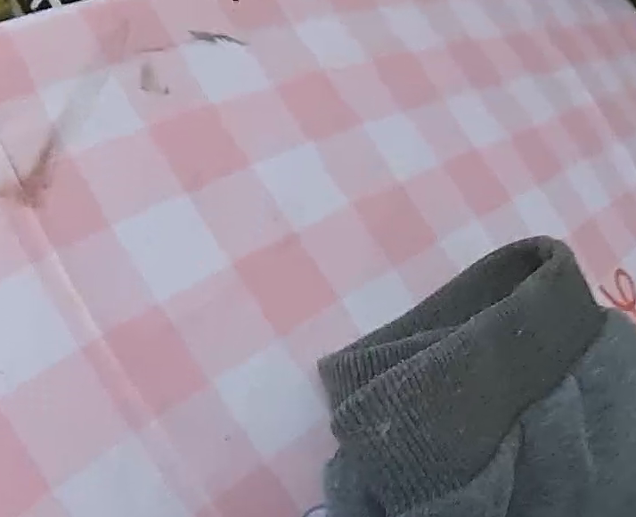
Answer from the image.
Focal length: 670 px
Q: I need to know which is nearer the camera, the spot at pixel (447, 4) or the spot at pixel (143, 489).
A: The spot at pixel (143, 489).
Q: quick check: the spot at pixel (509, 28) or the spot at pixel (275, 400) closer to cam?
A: The spot at pixel (275, 400).
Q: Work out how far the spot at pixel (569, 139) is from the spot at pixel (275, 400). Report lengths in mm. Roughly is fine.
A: About 220 mm.
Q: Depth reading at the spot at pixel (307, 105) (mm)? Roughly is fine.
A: About 236 mm.
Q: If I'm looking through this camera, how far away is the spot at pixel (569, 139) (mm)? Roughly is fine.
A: About 320 mm.
